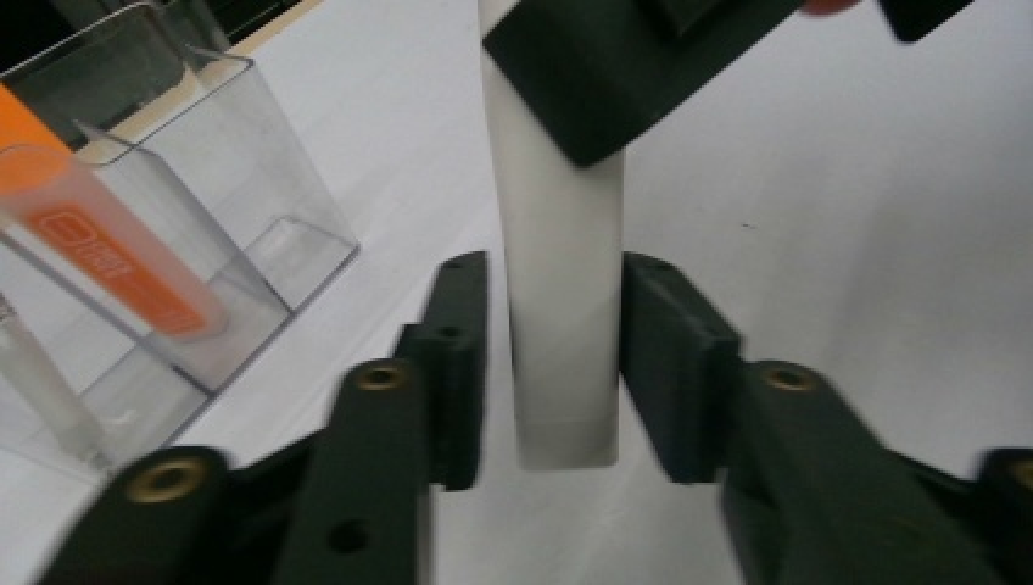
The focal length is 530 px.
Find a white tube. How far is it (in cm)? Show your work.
Pixel: (556, 198)
Opposite edges: (508, 263), (620, 252)
Span in the image = sqrt((620 - 508)**2 + (263 - 252)**2) = 113 px
Real span ~ 1.8 cm
Distance = focal length * real span / span in the image = 530 * 1.8 / 113 = 8.4 cm
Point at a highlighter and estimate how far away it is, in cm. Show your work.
Pixel: (59, 201)
Opposite edges: (61, 258), (118, 201)
Span in the image = sqrt((118 - 61)**2 + (258 - 201)**2) = 81 px
Real span ~ 2.1 cm
Distance = focal length * real span / span in the image = 530 * 2.1 / 81 = 13.7 cm
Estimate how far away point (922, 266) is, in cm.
17.5
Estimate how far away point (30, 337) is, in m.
0.142
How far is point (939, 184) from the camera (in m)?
0.195
